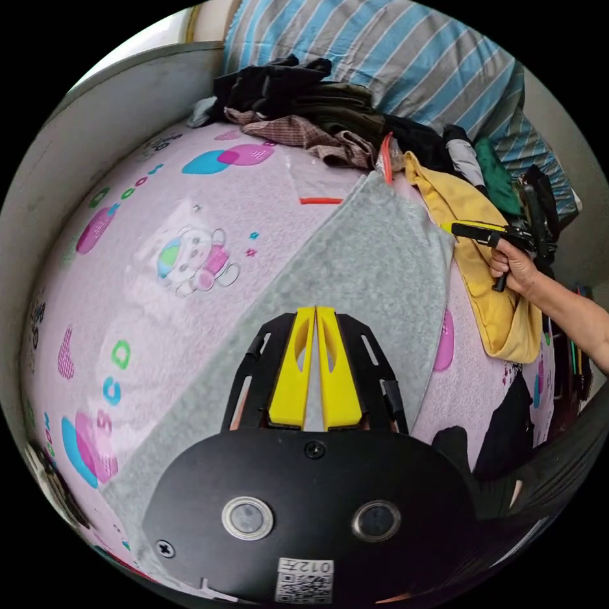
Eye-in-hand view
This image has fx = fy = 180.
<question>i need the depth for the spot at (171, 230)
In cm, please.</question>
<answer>32.9</answer>
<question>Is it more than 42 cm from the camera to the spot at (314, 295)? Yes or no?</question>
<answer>No.</answer>
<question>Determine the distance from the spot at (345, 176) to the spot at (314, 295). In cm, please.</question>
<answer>40.6</answer>
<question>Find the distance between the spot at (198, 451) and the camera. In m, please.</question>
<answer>0.042</answer>
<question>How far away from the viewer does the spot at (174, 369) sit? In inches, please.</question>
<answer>9.9</answer>
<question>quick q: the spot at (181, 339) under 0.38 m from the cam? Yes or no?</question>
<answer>Yes.</answer>
